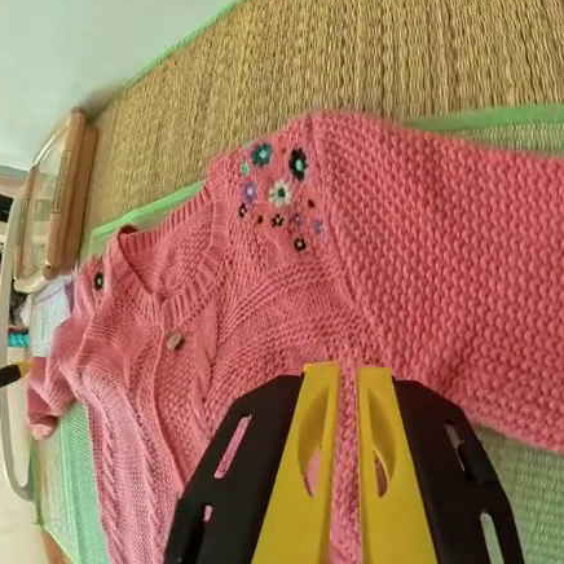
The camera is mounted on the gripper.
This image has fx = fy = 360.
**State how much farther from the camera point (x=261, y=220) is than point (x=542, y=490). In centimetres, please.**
I'd say 14 centimetres.

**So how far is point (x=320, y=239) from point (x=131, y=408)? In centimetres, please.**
approx 25 centimetres

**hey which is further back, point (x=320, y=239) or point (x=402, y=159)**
Looks like point (x=320, y=239).

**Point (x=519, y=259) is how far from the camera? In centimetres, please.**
Estimated at 15 centimetres.

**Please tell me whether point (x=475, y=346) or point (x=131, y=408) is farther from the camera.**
Point (x=131, y=408) lies farther out.

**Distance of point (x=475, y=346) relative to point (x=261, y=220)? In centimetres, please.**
About 17 centimetres apart.

